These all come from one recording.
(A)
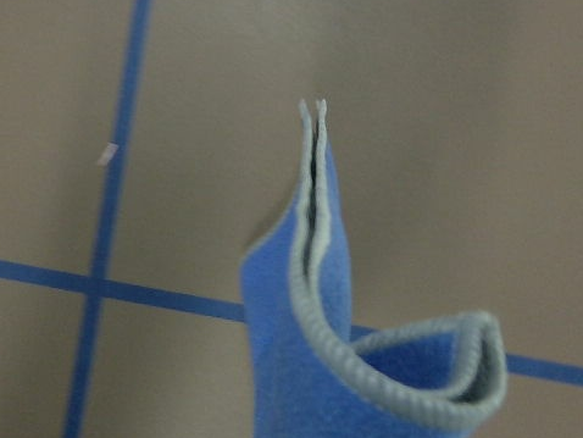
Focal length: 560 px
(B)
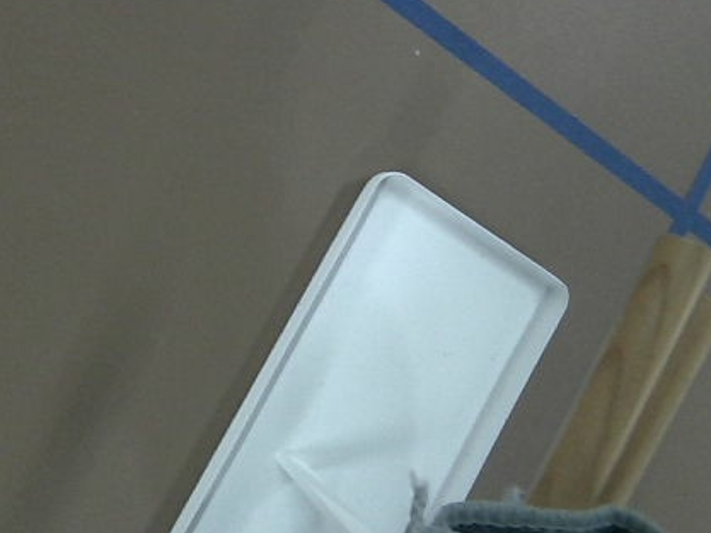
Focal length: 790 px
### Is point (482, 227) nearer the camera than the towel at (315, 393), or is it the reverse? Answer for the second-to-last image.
towel at (315, 393)

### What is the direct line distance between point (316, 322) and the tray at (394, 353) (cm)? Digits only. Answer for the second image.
3.7

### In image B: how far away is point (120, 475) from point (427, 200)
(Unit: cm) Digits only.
15.8

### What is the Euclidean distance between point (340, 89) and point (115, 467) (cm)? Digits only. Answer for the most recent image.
16.4

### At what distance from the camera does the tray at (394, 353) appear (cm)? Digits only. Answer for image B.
32.6

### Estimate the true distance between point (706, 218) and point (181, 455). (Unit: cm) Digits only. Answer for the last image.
26.5

